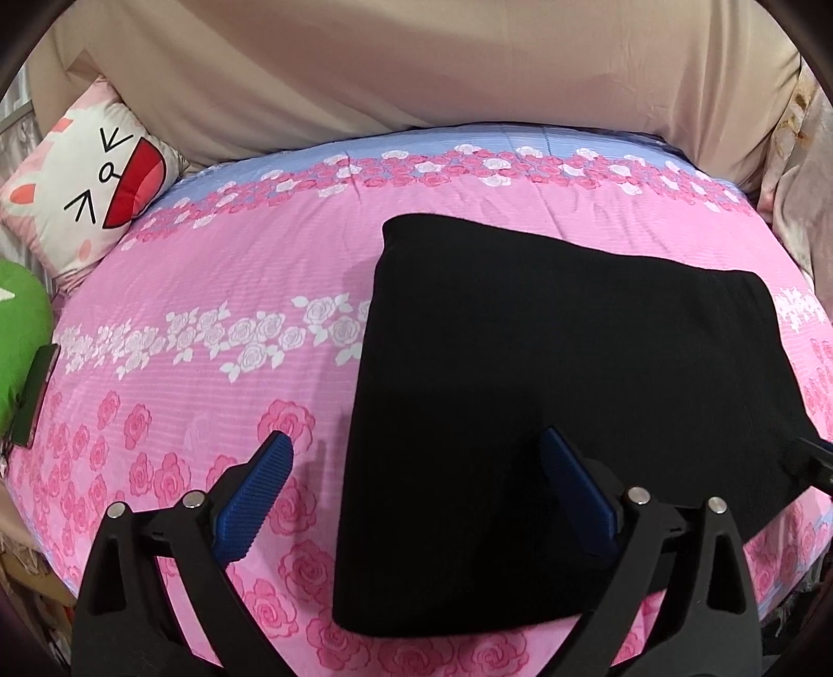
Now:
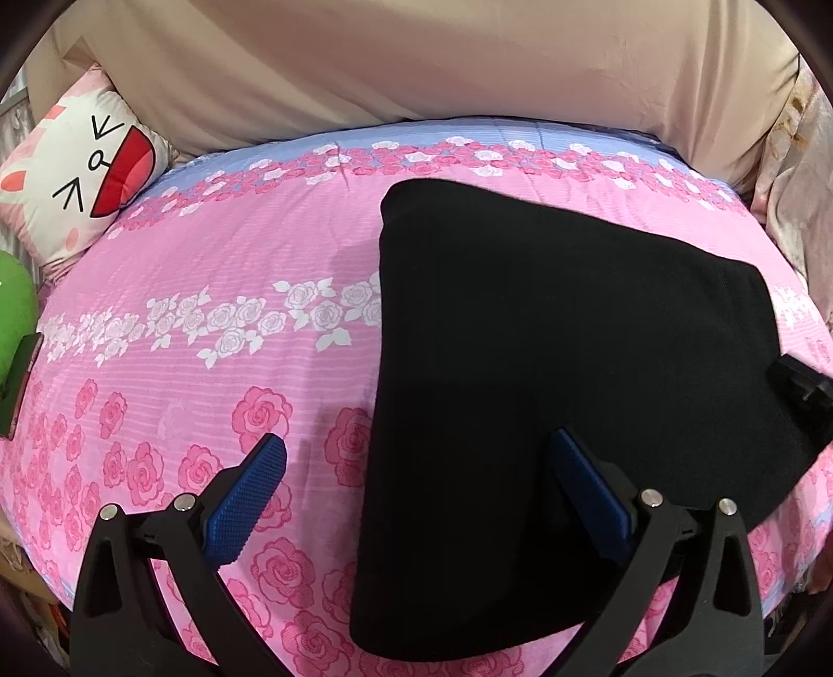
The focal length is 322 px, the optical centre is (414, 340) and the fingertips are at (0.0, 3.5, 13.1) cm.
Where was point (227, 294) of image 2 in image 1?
[246, 309]
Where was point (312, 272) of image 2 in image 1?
[329, 287]
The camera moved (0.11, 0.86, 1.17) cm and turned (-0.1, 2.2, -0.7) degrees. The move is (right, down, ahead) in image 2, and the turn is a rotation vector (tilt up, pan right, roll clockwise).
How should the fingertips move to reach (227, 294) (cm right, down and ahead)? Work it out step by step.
Same point in image 1: (246, 309)
Lens distortion: too large to triangulate
Depth by eye ≈ 22.2 cm
Right of the camera ≈ -14.8 cm
Down from the camera ≈ -3.7 cm
From the fingertips = (right, down, depth) − fingertips = (-14.8, -3.7, 22.2) − (0.0, 3.5, 13.1) = (-14.8, -7.2, 9.1) cm
Between the fingers? no
